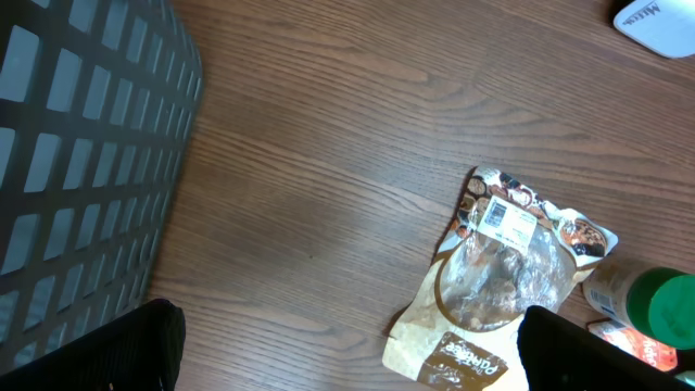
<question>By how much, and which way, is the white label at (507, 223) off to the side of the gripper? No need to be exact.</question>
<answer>6 inches to the right.</answer>
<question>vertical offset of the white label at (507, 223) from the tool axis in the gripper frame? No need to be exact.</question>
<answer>You'd move 4 inches down.</answer>
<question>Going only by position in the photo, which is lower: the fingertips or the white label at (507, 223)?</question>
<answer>In the photo, the fingertips appear lower than the white label at (507, 223).</answer>
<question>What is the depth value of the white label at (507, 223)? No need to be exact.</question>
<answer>Close to 14 inches.</answer>
